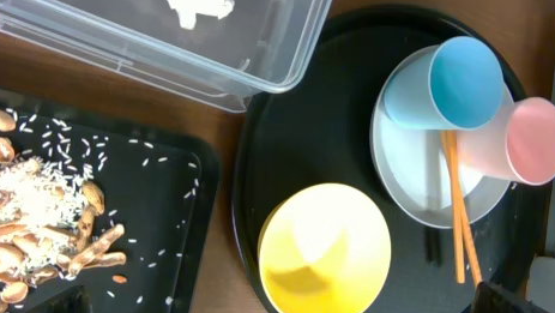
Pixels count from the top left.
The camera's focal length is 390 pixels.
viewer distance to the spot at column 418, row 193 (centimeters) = 40.0
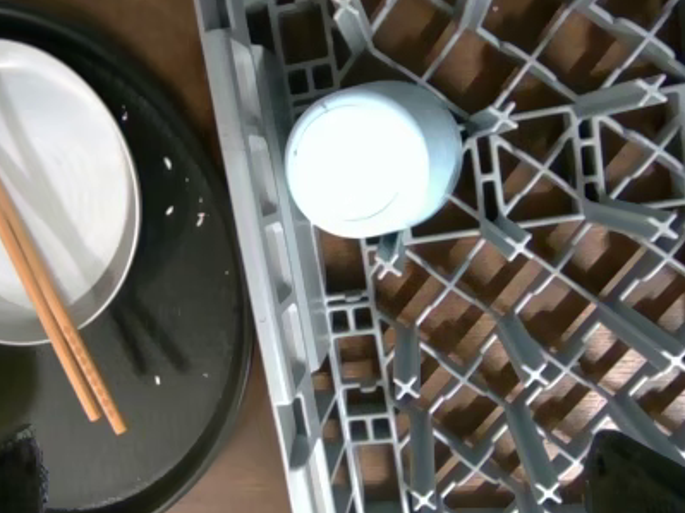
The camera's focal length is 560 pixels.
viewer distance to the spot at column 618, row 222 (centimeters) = 25.8
